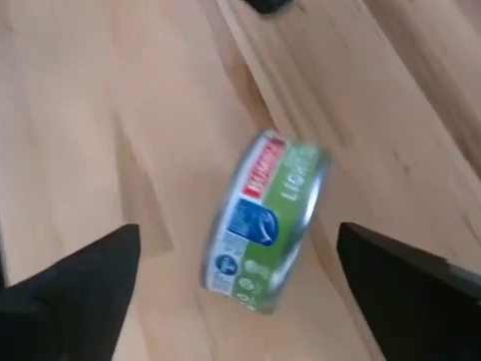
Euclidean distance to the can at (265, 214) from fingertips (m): 0.02
